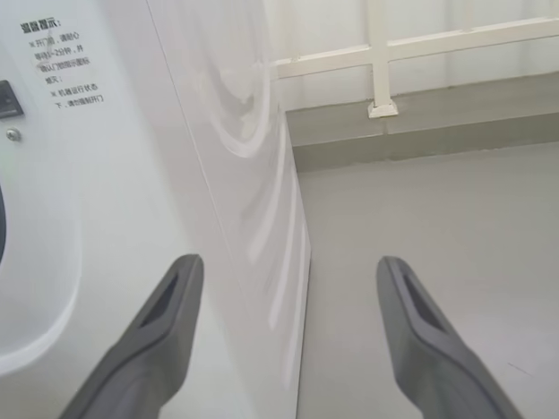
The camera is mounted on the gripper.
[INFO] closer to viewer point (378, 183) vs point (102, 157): Point (102, 157)
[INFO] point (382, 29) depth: 1110mm
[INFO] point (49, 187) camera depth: 302mm
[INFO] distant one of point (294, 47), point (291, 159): Point (294, 47)
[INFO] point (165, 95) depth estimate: 276mm
